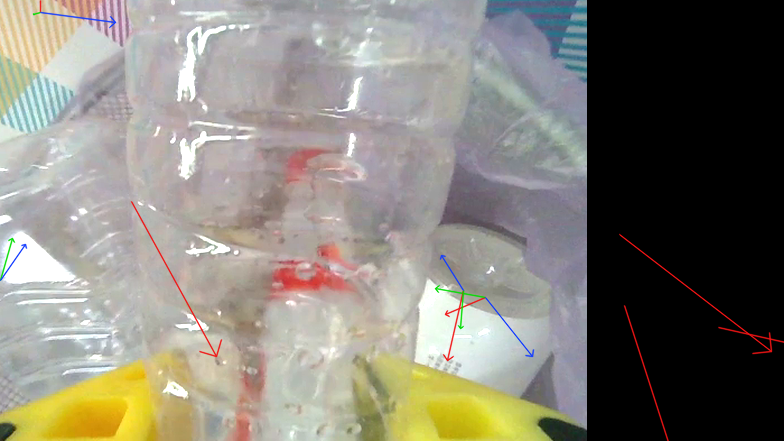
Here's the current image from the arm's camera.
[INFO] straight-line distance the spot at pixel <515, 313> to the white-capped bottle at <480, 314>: 0.5 inches.
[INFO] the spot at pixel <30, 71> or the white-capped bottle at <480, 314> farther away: The spot at pixel <30, 71>.
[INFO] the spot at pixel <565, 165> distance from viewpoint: 4.3 inches.
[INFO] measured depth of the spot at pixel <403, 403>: 2.7 inches.
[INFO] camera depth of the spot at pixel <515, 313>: 6.3 inches.
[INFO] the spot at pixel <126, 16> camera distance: 20.5 inches.
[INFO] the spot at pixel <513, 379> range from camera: 6.5 inches.
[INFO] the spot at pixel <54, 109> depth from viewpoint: 22.2 inches.
